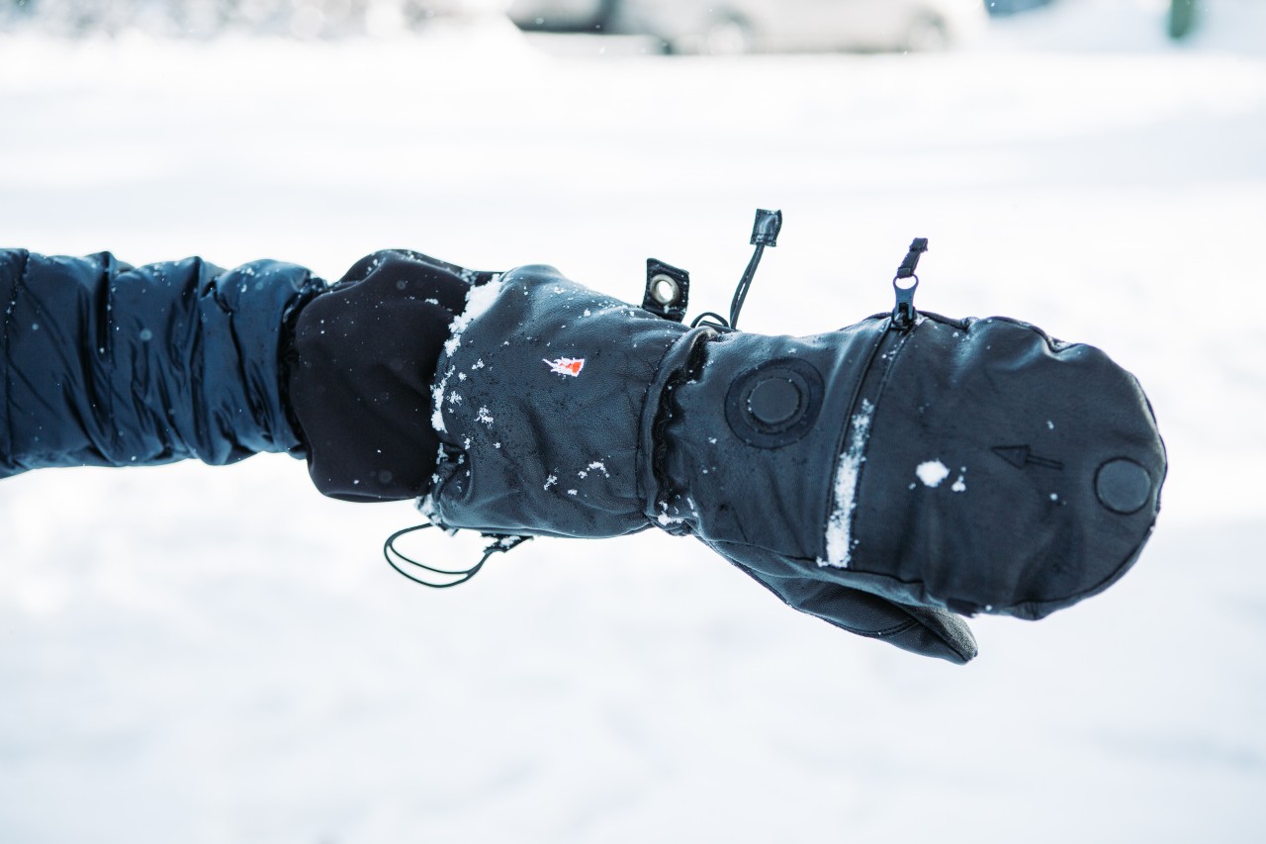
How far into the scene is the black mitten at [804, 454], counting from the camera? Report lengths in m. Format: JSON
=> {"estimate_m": 0.454}
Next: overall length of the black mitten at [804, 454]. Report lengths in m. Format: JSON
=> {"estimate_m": 0.303}
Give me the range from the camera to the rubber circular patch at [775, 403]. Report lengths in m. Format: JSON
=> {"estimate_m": 0.464}
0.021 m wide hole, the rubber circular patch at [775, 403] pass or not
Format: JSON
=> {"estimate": false}
